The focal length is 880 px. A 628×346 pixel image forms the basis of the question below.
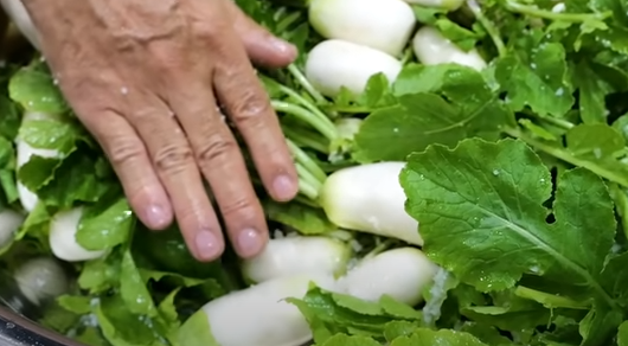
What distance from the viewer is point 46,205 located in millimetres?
421

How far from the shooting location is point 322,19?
462mm

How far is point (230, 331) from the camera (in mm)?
404

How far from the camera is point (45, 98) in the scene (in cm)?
44

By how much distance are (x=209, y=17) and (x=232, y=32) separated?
0.01m

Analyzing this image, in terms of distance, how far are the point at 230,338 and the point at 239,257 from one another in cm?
4

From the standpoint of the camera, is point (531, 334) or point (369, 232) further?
point (369, 232)

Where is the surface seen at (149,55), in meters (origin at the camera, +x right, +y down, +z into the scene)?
(-0.08, -0.06, 0.42)

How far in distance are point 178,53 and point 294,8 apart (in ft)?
0.34

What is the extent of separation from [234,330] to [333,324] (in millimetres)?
51

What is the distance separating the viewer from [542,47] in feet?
1.36

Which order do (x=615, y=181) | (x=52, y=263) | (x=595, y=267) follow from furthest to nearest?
(x=52, y=263) > (x=615, y=181) > (x=595, y=267)

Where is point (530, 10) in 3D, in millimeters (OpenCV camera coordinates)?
(109, -82, 434)

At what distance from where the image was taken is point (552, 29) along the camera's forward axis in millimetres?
428

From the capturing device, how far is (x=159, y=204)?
16.3 inches

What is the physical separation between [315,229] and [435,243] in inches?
5.3

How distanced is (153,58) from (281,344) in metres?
0.14

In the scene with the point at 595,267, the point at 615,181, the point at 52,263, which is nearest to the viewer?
the point at 595,267

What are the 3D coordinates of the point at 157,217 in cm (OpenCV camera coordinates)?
(-7, 2, 41)

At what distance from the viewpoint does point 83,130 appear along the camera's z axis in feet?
1.44

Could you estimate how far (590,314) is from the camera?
0.32 metres

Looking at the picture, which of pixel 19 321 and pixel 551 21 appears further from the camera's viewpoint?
pixel 551 21

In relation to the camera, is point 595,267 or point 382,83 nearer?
point 595,267
